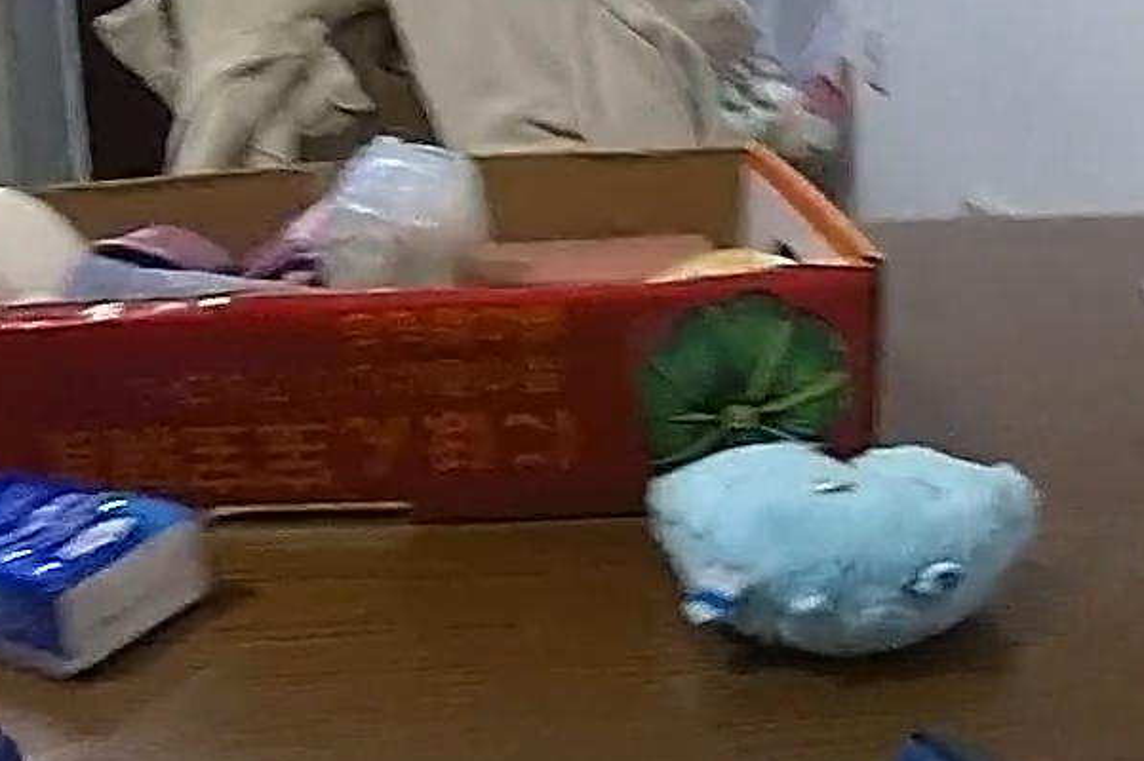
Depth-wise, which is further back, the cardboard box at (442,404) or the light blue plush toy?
the cardboard box
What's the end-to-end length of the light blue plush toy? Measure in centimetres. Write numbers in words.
eight centimetres
